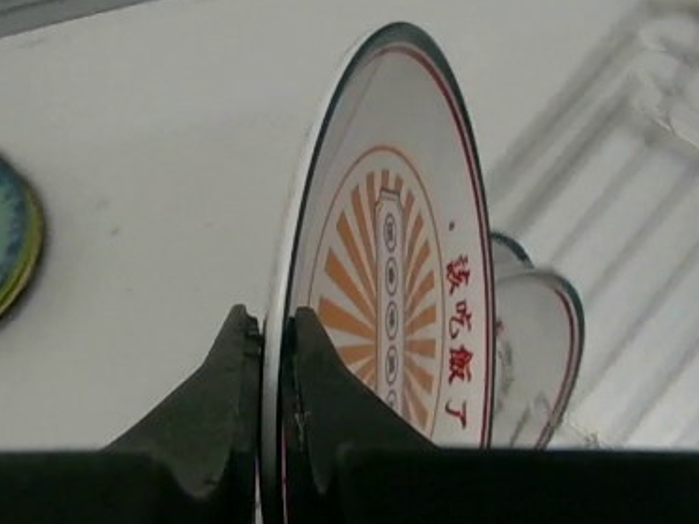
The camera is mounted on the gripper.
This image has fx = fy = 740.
how much behind pixel (331, 190) is pixel (164, 248)
(a) 18.6 cm
(b) 10.2 cm
(c) 33.7 cm
(d) 61.1 cm
c
Guess how far pixel (160, 233) is from the lens.
(a) 15.4 cm
(b) 51.3 cm
(c) 34.3 cm
(d) 23.0 cm
b
What's the distance from my viewpoint to pixel (341, 151)?
(a) 17.5 cm
(b) 27.1 cm
a
Please estimate how far pixel (164, 248) lies from pixel (160, 233). Use centimeters.
1.2 cm
depth of pixel (658, 226)
(a) 102.2 cm
(b) 22.7 cm
(c) 48.2 cm
c
What's the spatial distance between pixel (331, 190) and pixel (341, 151) (centimeters)?
1.0 cm
Please tell me the depth of pixel (220, 316) as seen from the camera.
(a) 48.8 cm
(b) 155.9 cm
(c) 87.2 cm
(d) 27.3 cm
a
Could you estimate how far pixel (590, 327) is from the camera?
(a) 23.9 cm
(b) 46.5 cm
b
